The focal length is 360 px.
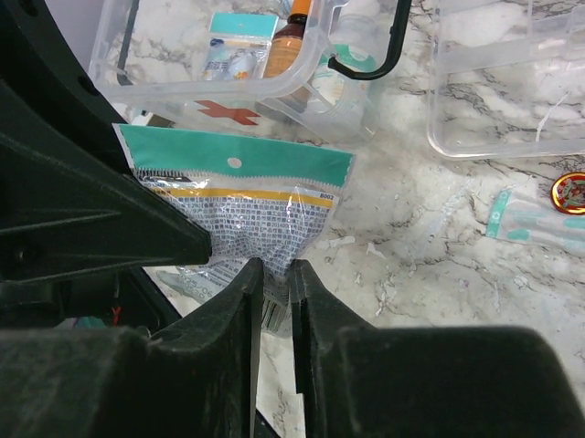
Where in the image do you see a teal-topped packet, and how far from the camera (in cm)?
[239, 31], 34.3 cm

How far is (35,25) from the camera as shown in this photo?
131 mm

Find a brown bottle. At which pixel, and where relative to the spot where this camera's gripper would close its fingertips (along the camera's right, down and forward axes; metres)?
(288, 41), offset (0.002, -0.162, 0.138)

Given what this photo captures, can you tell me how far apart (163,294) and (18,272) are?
0.877ft

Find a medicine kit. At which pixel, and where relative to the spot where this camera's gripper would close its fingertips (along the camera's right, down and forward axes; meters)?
[229,109], offset (-0.043, -0.104, 0.127)

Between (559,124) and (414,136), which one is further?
(414,136)

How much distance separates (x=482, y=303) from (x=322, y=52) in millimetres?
186

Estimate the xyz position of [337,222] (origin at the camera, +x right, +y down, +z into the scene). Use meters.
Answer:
(0.036, 0.001, 0.296)

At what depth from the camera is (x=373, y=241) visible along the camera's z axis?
0.912 feet

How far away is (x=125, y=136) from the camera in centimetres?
11.8

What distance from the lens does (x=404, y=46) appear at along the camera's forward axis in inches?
11.19

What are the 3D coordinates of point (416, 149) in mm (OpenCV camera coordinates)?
(92, -54, 269)

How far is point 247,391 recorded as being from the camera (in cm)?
8.5

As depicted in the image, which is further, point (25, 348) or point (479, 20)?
point (479, 20)

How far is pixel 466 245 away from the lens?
0.24 meters

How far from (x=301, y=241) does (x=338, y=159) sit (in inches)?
1.45

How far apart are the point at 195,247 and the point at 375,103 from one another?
0.21m

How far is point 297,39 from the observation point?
0.937ft

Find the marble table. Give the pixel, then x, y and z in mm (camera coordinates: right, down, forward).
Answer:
[439, 247], at (102, 19, 253)

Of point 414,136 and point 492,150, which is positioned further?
point 414,136

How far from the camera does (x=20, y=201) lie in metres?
0.13
